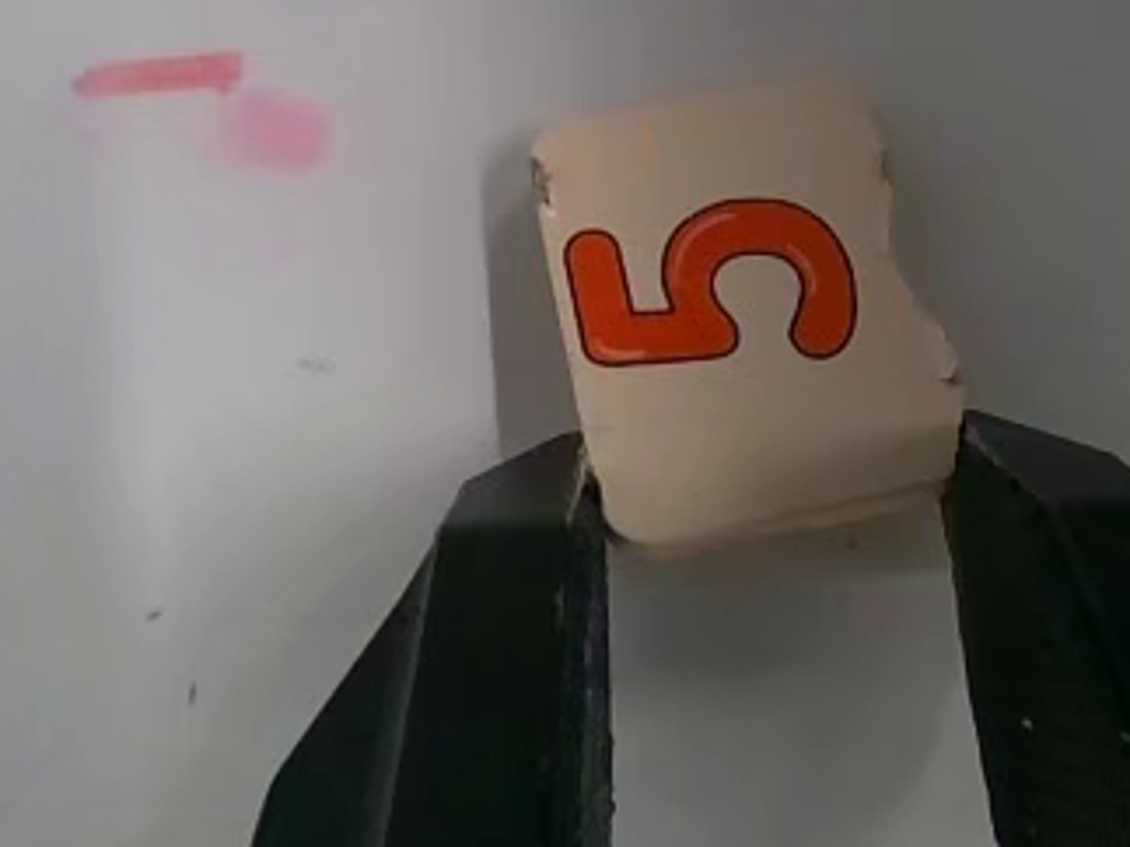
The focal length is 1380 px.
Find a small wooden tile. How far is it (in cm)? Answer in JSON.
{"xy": [764, 376], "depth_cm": 9.8}
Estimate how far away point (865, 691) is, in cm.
10.0
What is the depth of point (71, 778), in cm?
10.2
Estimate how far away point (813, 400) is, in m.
0.098
